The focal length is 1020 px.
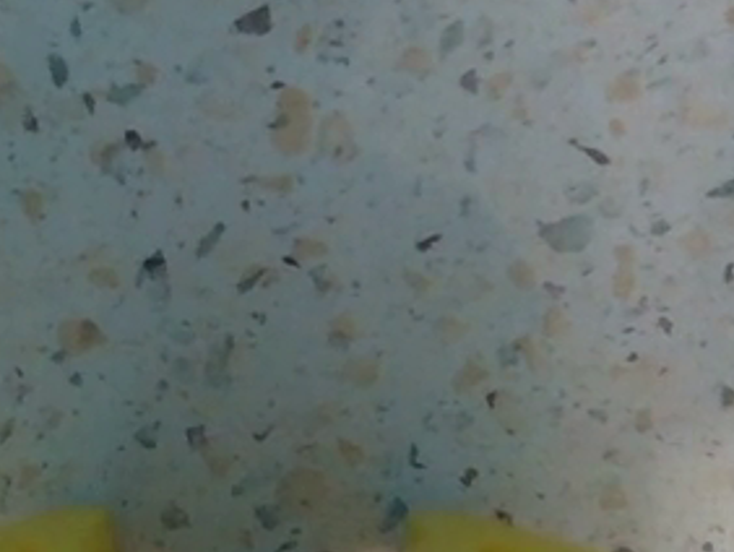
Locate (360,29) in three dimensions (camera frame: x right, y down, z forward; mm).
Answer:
(-1, -20, 82)

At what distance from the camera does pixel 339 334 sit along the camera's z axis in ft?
0.296

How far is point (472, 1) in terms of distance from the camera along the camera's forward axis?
83mm

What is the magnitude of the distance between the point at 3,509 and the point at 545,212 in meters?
0.055

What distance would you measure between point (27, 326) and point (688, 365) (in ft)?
0.193

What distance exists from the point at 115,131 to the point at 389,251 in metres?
0.025

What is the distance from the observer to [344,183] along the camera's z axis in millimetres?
86

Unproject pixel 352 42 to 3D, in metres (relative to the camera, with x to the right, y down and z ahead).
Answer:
(-0.001, -0.019, 0.082)

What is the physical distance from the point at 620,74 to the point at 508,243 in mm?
17

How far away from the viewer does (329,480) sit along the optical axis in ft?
0.311

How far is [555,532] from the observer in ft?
0.329

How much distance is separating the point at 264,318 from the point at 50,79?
0.089 ft

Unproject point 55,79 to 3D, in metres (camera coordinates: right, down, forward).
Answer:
(-0.025, -0.016, 0.079)

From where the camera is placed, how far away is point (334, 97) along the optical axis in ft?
0.273

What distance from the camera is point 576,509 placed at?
0.100 meters

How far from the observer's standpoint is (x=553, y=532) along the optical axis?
0.329 feet

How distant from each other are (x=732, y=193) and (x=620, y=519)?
3.2 cm

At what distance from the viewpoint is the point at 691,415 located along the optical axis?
0.324ft
